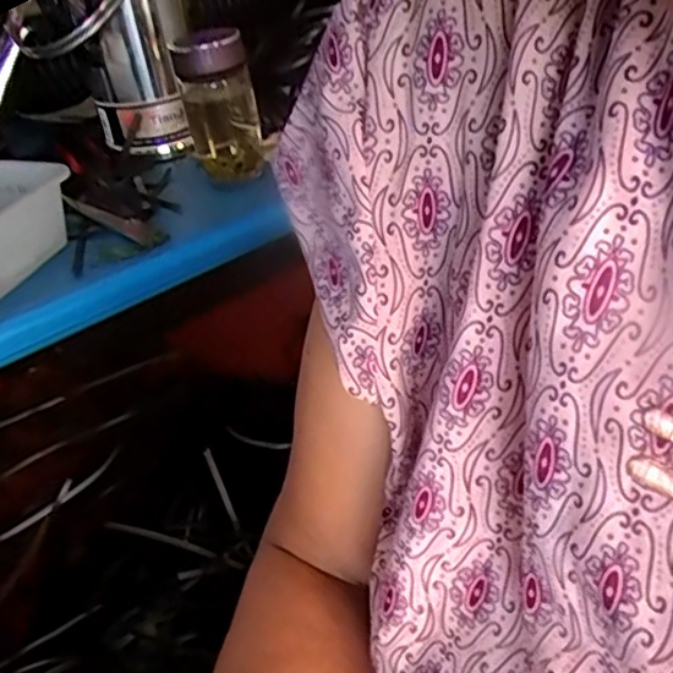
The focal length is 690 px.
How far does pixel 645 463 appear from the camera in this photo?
159 mm

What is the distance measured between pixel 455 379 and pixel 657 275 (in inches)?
2.50

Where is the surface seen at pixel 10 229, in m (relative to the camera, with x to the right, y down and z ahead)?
(-0.297, -0.098, 0.632)

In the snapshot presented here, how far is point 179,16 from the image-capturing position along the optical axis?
0.84 metres

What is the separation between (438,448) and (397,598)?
62 mm

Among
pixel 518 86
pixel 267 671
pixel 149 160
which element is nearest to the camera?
pixel 518 86

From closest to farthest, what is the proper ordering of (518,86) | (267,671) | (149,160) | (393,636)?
(518,86)
(393,636)
(267,671)
(149,160)

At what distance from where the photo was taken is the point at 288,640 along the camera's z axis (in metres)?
0.28

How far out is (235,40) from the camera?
747 mm

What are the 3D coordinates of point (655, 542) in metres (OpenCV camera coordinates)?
(0.073, 0.047, 0.159)

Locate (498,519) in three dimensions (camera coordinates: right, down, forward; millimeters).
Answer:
(50, 56, 212)

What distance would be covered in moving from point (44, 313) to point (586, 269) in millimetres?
573

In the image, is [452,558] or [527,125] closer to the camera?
[527,125]

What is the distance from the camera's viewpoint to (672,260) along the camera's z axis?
0.521 ft

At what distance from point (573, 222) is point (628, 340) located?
3.1 centimetres

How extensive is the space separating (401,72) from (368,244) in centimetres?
5.2

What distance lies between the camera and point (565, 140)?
174 mm

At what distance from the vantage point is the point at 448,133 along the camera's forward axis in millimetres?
203

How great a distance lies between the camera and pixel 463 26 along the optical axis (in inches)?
7.73

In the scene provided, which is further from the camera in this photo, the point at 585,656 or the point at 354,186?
the point at 354,186

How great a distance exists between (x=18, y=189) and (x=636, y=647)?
78.7 cm

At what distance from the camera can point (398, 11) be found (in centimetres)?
20.7

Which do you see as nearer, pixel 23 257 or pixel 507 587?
pixel 507 587
